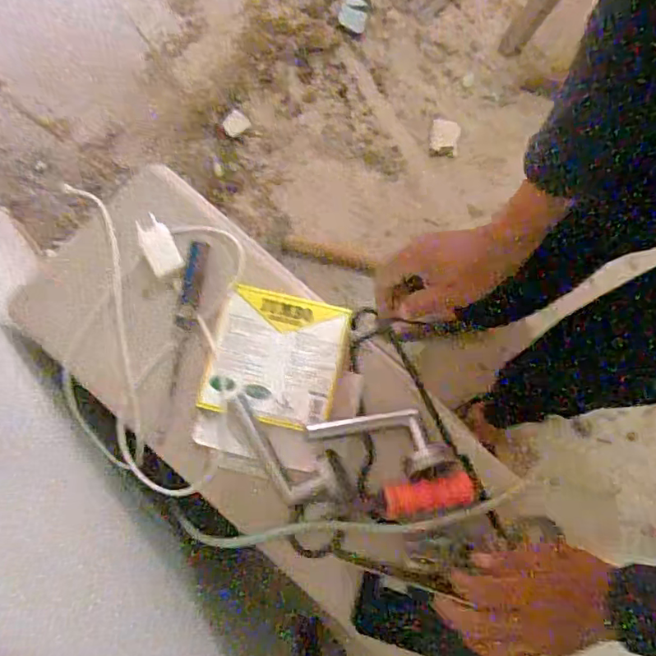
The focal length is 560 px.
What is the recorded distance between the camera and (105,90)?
3.837 feet

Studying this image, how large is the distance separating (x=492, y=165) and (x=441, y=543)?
864 millimetres

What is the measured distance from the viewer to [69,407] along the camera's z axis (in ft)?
1.871

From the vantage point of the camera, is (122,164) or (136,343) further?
(122,164)

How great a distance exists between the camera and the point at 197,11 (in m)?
1.239

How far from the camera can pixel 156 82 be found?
3.839 ft

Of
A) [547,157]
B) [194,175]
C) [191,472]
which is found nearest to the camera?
[547,157]

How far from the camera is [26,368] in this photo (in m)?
0.577

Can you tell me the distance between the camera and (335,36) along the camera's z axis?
1234 mm

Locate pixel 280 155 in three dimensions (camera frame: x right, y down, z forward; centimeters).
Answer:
(-10.1, -36.6, 119.9)

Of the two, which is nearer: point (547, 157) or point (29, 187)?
point (547, 157)

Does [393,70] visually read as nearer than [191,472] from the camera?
No

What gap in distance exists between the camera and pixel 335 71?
122.7cm

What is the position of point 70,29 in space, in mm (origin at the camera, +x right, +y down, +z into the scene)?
(-579, -669, 1268)

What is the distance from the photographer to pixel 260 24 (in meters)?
1.242

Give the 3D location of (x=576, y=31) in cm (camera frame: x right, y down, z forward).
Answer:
(52.2, -62.1, 119.0)

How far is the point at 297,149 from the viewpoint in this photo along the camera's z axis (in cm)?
120.3

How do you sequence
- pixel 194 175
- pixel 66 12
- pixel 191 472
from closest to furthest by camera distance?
pixel 191 472
pixel 194 175
pixel 66 12

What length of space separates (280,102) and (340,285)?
1.412ft

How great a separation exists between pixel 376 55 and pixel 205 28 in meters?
0.384

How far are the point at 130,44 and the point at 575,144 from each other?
1133 mm

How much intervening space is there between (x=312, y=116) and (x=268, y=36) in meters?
0.207

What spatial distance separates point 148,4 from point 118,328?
3.251 feet
